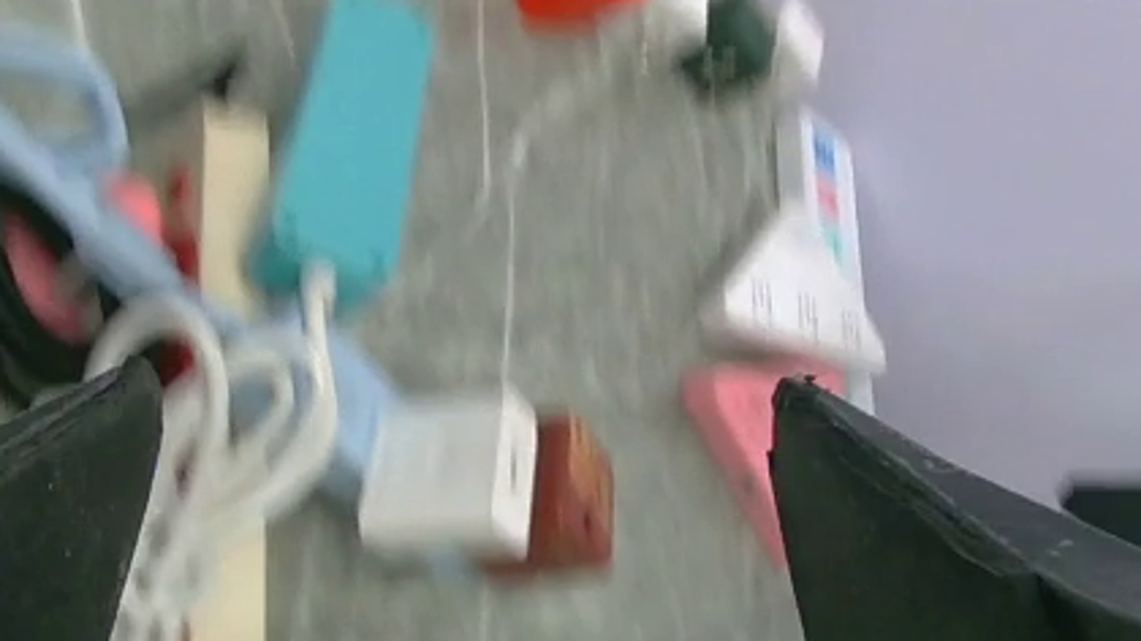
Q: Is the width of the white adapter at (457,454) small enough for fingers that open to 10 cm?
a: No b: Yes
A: b: Yes
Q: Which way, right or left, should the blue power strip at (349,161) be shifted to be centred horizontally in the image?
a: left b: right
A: b: right
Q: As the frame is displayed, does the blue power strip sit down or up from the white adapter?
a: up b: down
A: a: up
